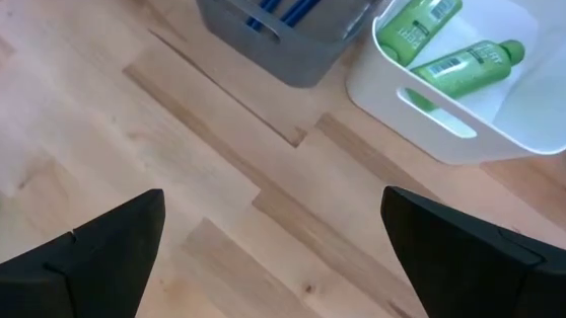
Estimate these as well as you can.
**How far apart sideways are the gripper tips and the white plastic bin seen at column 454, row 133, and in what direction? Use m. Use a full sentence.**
To line the gripper up with the white plastic bin seen at column 454, row 133, it needs to move 0.130 meters right.

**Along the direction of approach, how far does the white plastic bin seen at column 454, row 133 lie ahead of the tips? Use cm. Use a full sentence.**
Projected onto the approach axis, the distance from the fingertips to the white plastic bin seen at column 454, row 133 comes to 12.0 centimeters.

